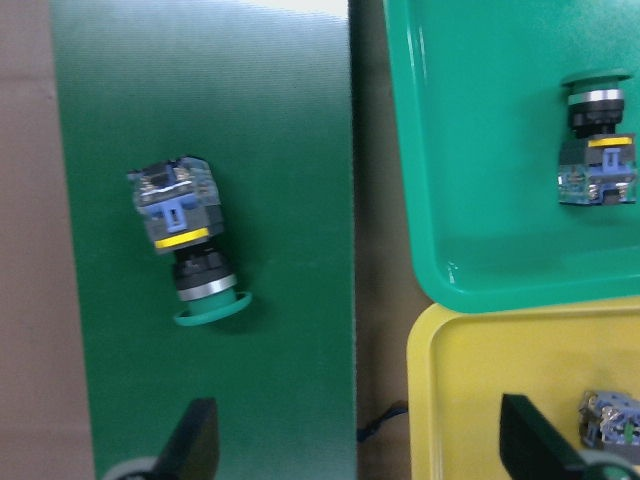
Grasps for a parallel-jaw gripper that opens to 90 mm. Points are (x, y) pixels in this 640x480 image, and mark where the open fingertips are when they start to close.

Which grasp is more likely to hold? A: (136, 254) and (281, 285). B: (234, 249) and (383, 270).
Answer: A

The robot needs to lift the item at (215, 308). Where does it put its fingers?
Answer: [[148, 252], [250, 223]]

